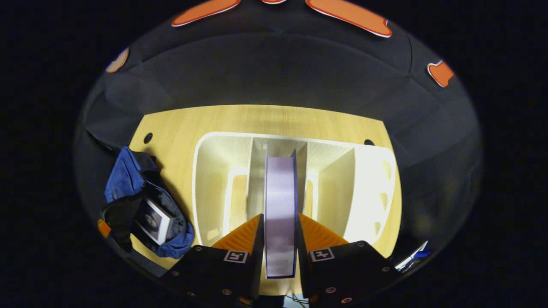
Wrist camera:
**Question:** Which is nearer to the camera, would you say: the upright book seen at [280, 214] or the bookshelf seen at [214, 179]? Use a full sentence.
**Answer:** Of the upright book seen at [280, 214] and the bookshelf seen at [214, 179], the lower depth value goes to the upright book.

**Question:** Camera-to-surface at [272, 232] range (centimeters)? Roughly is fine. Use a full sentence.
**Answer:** Along the camera's viewing axis, the surface at [272, 232] is 13 cm out.

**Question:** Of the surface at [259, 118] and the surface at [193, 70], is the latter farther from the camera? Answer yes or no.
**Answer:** no

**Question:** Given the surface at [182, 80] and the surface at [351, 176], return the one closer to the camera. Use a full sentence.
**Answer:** Of the surface at [351, 176] and the surface at [182, 80], the one nearer the lens is the surface at [351, 176].

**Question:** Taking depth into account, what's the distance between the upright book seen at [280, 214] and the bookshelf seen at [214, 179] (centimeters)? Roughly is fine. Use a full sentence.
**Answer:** As the crow flies, the upright book seen at [280, 214] to the bookshelf seen at [214, 179] is 18 cm.

